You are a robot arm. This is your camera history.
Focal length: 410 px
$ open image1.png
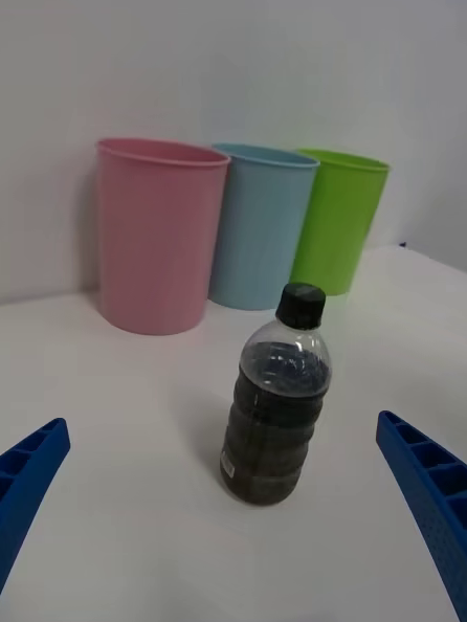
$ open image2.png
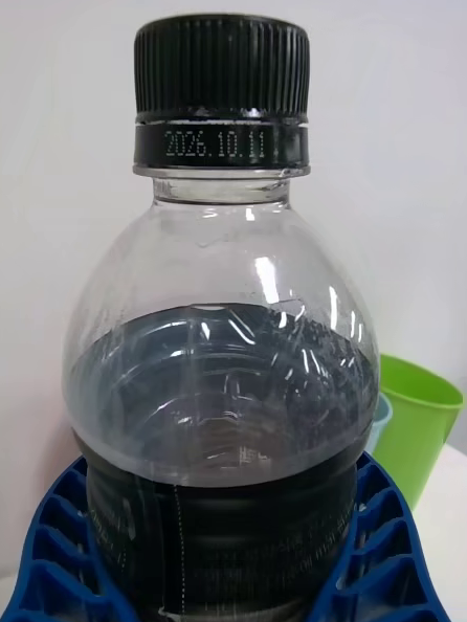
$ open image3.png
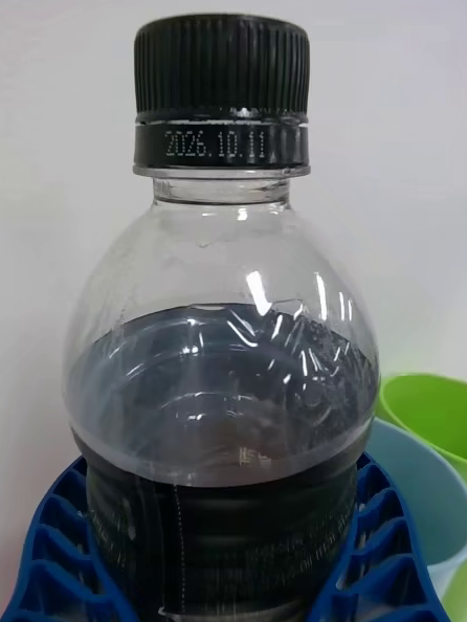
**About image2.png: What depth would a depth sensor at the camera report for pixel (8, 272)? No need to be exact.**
~12 inches.

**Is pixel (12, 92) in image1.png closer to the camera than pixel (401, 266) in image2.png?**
Yes.

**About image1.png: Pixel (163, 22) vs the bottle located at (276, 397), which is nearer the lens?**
The bottle located at (276, 397).

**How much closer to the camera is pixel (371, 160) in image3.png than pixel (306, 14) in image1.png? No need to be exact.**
12 inches.

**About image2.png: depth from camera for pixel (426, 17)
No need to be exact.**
~18 inches.

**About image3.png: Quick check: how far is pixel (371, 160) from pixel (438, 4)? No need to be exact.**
~4 inches.

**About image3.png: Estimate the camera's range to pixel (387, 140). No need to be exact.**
~12 inches.

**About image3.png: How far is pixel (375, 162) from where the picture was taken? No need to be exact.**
~12 inches.

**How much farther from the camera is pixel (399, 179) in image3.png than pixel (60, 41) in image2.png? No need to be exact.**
3 inches.

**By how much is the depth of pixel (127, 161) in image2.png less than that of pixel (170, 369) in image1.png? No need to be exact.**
7 inches.

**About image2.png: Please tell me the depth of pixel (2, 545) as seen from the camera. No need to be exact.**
~15 inches.

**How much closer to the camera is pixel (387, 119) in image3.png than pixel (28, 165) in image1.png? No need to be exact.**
7 inches.

